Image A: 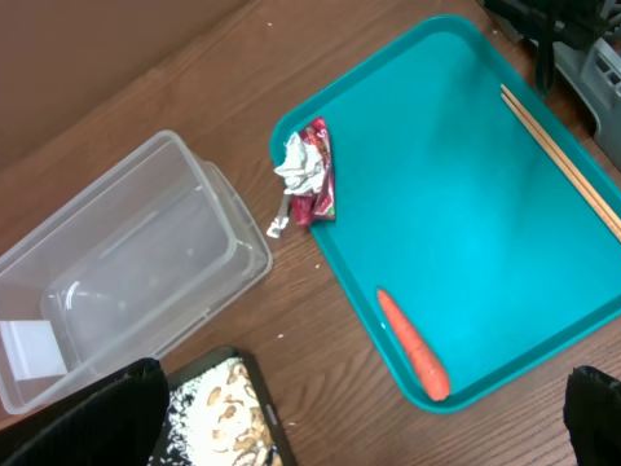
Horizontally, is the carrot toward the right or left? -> right
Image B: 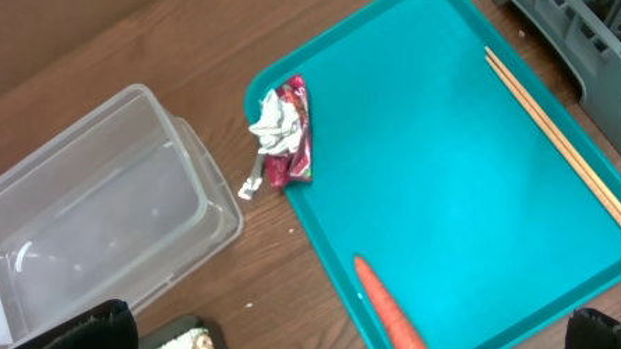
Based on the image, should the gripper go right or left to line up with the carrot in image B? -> right
